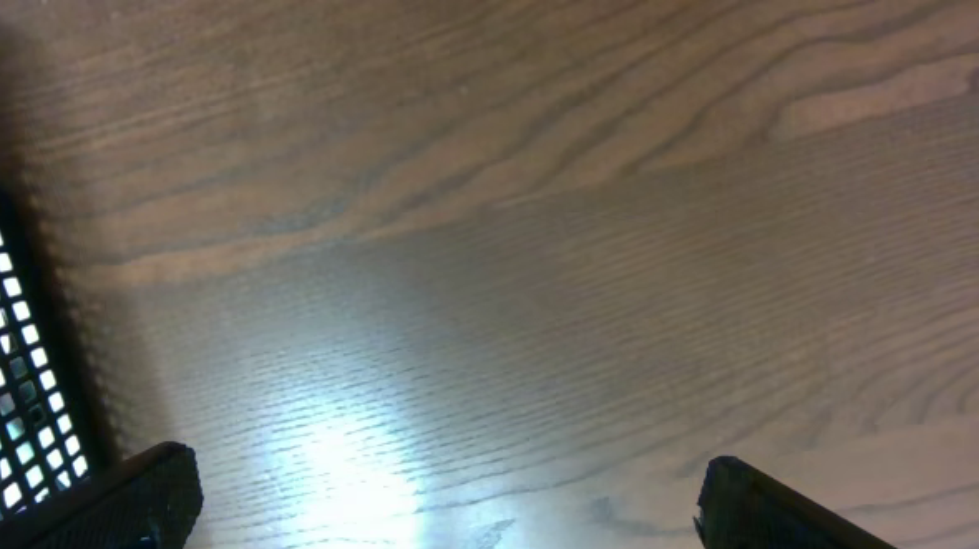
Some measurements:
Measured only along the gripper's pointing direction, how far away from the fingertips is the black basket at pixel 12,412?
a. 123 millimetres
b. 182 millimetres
a

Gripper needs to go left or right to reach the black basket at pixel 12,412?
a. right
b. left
b

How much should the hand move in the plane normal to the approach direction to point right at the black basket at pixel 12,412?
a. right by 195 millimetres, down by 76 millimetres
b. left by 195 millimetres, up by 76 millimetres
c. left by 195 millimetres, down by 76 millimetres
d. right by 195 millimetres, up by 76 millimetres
c

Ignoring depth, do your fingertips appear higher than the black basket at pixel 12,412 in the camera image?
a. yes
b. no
b

